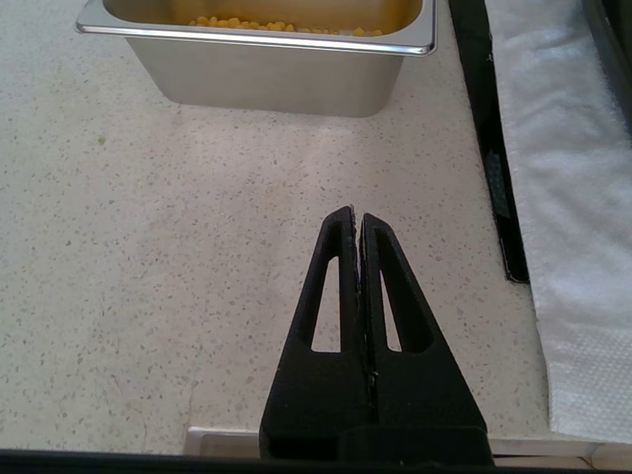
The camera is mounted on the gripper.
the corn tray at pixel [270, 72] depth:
0.316 m
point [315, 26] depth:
0.413 m
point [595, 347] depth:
0.263 m
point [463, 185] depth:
0.327 m
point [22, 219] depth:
0.321 m
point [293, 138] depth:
0.353 m
